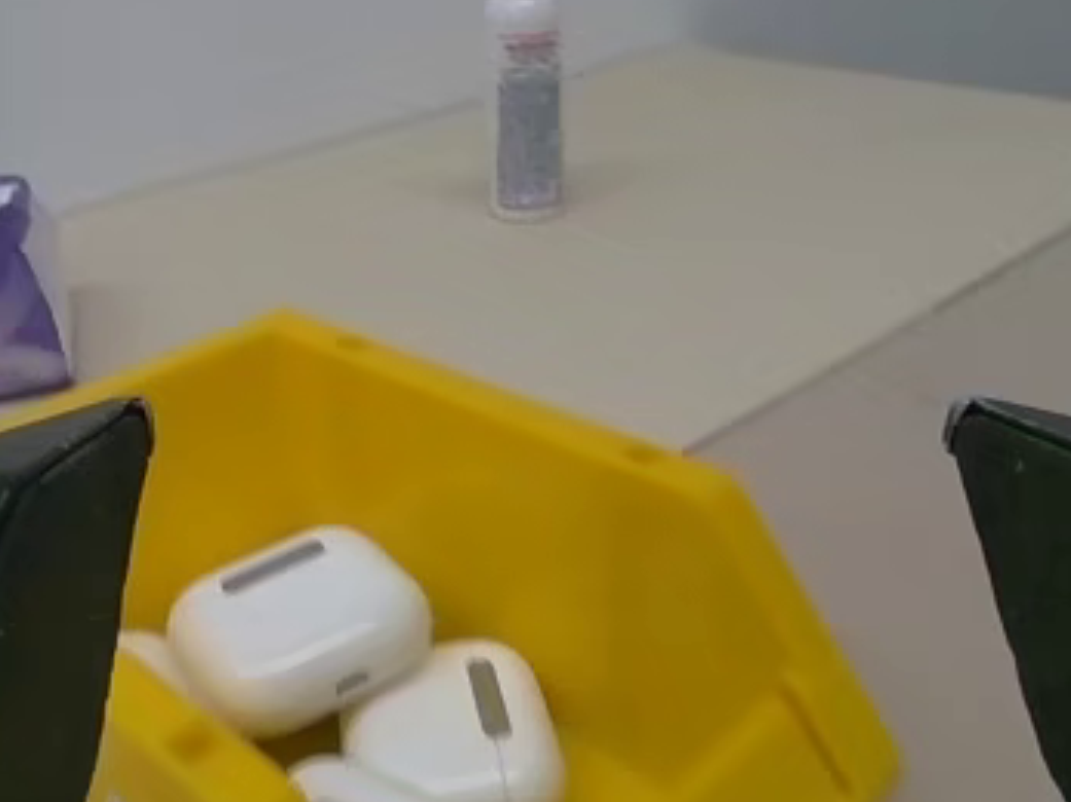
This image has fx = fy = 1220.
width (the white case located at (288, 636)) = 5cm.
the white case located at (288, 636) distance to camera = 24cm.
